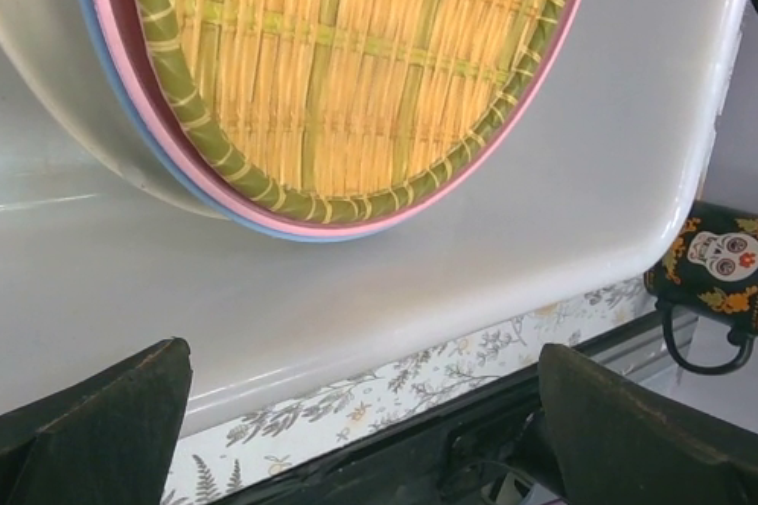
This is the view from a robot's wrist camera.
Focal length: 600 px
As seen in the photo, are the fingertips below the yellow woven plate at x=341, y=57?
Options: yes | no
yes
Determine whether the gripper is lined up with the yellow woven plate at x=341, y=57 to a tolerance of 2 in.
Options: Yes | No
Yes
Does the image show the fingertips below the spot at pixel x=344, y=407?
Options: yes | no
no
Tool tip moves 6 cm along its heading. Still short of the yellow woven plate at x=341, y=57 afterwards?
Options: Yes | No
Yes
